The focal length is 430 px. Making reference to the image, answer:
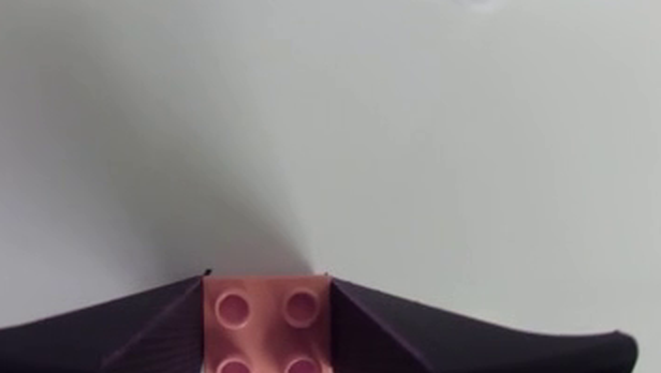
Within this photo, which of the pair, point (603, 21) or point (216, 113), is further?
point (603, 21)

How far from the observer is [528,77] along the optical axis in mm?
153

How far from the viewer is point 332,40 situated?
140 mm

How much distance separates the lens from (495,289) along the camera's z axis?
0.131 meters

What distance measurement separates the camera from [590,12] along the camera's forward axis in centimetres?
17.2

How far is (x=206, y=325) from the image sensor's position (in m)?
0.101

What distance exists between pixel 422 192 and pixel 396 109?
2.8 centimetres

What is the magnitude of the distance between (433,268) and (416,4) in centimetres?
9.6

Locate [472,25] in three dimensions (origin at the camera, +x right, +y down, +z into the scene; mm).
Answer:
(58, -62, 153)

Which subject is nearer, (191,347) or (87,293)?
(191,347)

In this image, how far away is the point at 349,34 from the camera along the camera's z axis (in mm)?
142

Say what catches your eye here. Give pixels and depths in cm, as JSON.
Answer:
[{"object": "orange brick", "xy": [268, 340], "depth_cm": 10.2}]

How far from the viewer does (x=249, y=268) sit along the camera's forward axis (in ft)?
0.390

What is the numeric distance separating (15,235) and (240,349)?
80 millimetres

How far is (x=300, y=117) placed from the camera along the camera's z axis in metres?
0.132

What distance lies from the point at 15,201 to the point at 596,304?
210 millimetres

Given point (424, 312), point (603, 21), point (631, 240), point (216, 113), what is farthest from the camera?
point (603, 21)

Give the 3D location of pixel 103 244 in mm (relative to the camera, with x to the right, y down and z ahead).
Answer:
(-66, 18, 112)
